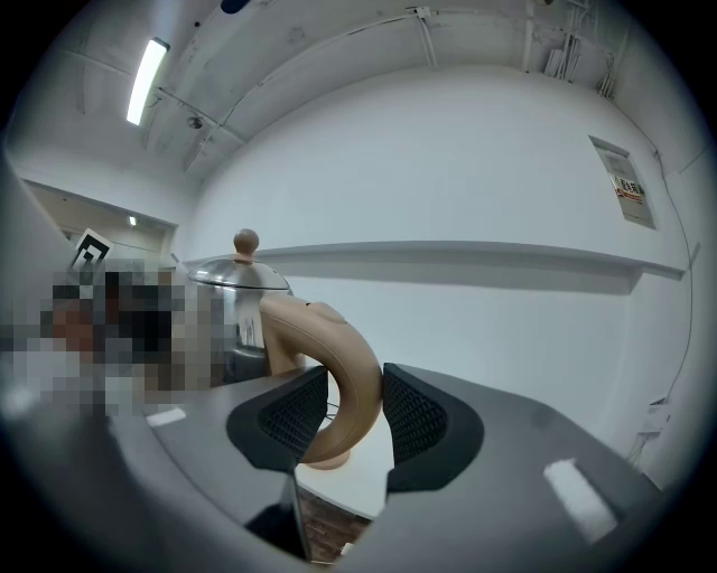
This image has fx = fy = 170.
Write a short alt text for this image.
A gripper's black textured jaws close around the tan curved handle of a shiny metal kettle in a white room.
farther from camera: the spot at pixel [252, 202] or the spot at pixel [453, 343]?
The spot at pixel [252, 202]
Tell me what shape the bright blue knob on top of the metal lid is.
It's round, but the knob is tan, not bright blue.
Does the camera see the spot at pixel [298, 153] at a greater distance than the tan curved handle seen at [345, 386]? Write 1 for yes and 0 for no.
1
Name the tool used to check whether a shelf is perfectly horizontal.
A spirit level
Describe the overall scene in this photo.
A wide fisheye view shows a dark gripper with two textured black pads around a tan curved handle, next to a shiny metal kettle-like vessel with a round knob on its lid. Behind it is a plain white room with a ledge along the wall, exposed pipes on the ceiling and a bright tube light. Part of the left side is pixelated.
